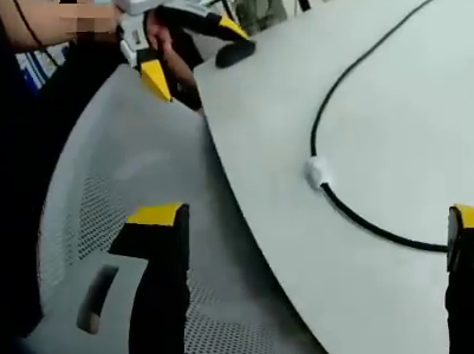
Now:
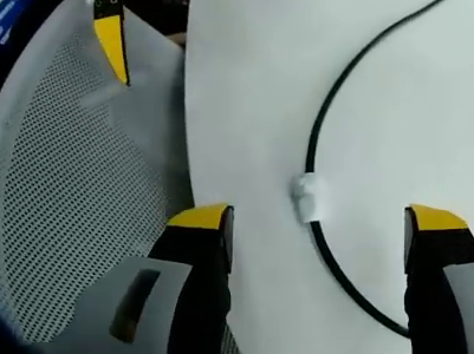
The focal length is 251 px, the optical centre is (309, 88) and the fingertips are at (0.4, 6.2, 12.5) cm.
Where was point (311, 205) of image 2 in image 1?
[319, 174]
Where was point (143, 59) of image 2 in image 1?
[172, 128]
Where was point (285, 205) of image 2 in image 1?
[303, 182]
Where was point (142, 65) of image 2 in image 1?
[172, 133]
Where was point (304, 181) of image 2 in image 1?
[312, 161]
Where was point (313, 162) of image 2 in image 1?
[315, 149]
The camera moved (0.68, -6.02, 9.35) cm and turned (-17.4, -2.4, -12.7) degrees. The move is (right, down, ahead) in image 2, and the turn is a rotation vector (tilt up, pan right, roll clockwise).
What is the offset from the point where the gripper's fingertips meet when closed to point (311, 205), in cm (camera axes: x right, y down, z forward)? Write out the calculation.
In image 1: (319, 174)
Lens distortion: small
Without the rotation = (319, 174) rotated by (17.4, 2.4, 12.7) degrees = (319, 96)
Disparity in y = 96 - 205 = -109 px
Pixels from centre = 96 - 88 = 8 px
Depth = (focal length · move down - pixels from centre · move ahead) / disparity = (251 · (-6.02) - 8 · 9.35) / (-109) = (-1511.02 - 74.8) / (-109) = -1585.82 / (-109) = 14.5 cm
Right of the camera ≈ 0.1 cm
Down from the camera ≈ 7.4 cm
Offset = (right, down, depth) - fingertips = (0.1, 7.4, 14.5) - (0.4, 6.2, 12.5) = (-0.3, 1.2, 2.0) cm
Is that point where the fingertips would close? no
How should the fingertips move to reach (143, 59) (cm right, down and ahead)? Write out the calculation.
In image 1: (172, 128)
Lens distortion: too large to triangulate
Depth ≈ 24.0 cm
Right of the camera ≈ -19.0 cm
Down from the camera ≈ -3.3 cm
Offset = (right, down, depth) - fingertips = (-19.0, -3.3, 24.0) - (0.4, 6.2, 12.5) = (-19.4, -9.5, 11.5) cm
Is that point where the fingertips would close? no
